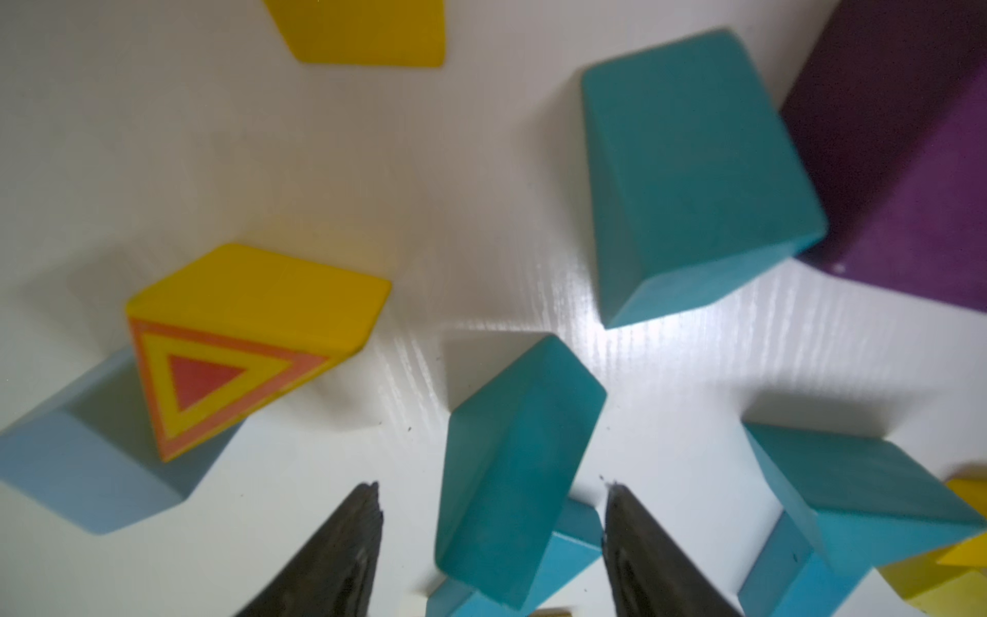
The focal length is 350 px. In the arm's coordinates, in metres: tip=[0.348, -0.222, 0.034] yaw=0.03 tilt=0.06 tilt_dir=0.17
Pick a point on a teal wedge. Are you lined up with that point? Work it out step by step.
Teal wedge: at (513, 470)
Where the gripper would land: (492, 502)
Offset right in the picture: about 0.006 m
Offset up in the picture: about 0.019 m
Picture right, in the arm's axes = (cos(yaw), sin(yaw)) = (cos(0.03), sin(0.03)) = (1.000, 0.030)
Picture up, in the arm's axes = (-sin(yaw), cos(yaw)) = (-0.030, 1.000)
Move = offset right * picture right + offset up * picture up = 0.006 * (1.000, 0.030) + 0.019 * (-0.030, 1.000) = (0.005, 0.019) m
Goal = tip + move = (0.348, -0.222) + (0.005, 0.019) = (0.353, -0.203) m
Length of the move = sqrt(0.005^2 + 0.019^2) = 0.01965 m
Lined up (within 0.02 m)? 0.01965 < 0.02, so yes
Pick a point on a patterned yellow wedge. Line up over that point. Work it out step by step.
Patterned yellow wedge: at (240, 352)
Where the gripper would land: (492, 502)
Offset right in the picture: about -0.044 m
Offset up in the picture: about 0.055 m
Picture right, in the arm's axes = (cos(yaw), sin(yaw)) = (cos(0.03), sin(0.03)) = (1.000, 0.030)
Picture up, in the arm's axes = (-sin(yaw), cos(yaw)) = (-0.030, 1.000)
Move = offset right * picture right + offset up * picture up = -0.044 * (1.000, 0.030) + 0.055 * (-0.030, 1.000) = (-0.046, 0.054) m
Goal = tip + move = (0.348, -0.222) + (-0.046, 0.054) = (0.302, -0.168) m
Length of the move = sqrt((-0.046)^2 + 0.054^2) = 0.071 m
Lined up before moving (within 0.02 m)? 0.071 >= 0.02, so no
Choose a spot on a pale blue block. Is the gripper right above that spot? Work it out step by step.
Pale blue block: at (90, 465)
Where the gripper would land: (492, 502)
Offset right in the picture: about -0.080 m
Offset up in the picture: about 0.031 m
Picture right, in the arm's axes = (cos(yaw), sin(yaw)) = (cos(0.03), sin(0.03)) = (1.000, 0.030)
Picture up, in the arm's axes = (-sin(yaw), cos(yaw)) = (-0.030, 1.000)
Move = offset right * picture right + offset up * picture up = -0.080 * (1.000, 0.030) + 0.031 * (-0.030, 1.000) = (-0.081, 0.029) m
Goal = tip + move = (0.348, -0.222) + (-0.081, 0.029) = (0.267, -0.193) m
Length of the move = sqrt((-0.081)^2 + 0.029^2) = 0.086 m
Lined up (within 0.02 m)? 0.086 >= 0.02, so no
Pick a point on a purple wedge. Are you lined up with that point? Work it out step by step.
Purple wedge: at (897, 176)
Where the gripper would land: (492, 502)
Offset right in the picture: about 0.059 m
Offset up in the picture: about 0.081 m
Picture right, in the arm's axes = (cos(yaw), sin(yaw)) = (cos(0.03), sin(0.03)) = (1.000, 0.030)
Picture up, in the arm's axes = (-sin(yaw), cos(yaw)) = (-0.030, 1.000)
Move = offset right * picture right + offset up * picture up = 0.059 * (1.000, 0.030) + 0.081 * (-0.030, 1.000) = (0.057, 0.083) m
Goal = tip + move = (0.348, -0.222) + (0.057, 0.083) = (0.405, -0.139) m
Length of the move = sqrt(0.057^2 + 0.083^2) = 0.101 m
Lined up (within 0.02 m)? 0.101 >= 0.02, so no
